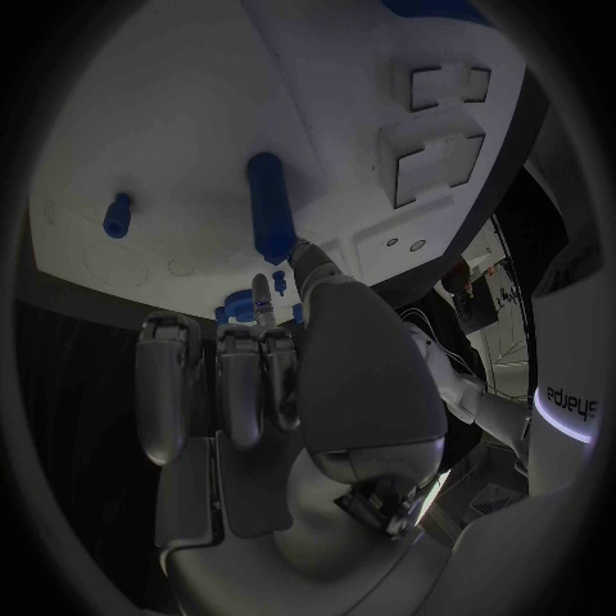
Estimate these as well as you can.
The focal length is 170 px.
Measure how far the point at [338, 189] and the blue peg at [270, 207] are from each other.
approx. 0.073 metres
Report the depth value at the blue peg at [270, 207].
approx. 0.058 metres
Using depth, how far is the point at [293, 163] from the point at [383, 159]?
approx. 0.058 metres
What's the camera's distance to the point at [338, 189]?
approx. 0.109 metres
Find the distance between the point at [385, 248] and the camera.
approx. 0.179 metres
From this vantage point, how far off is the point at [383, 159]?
approx. 0.085 metres
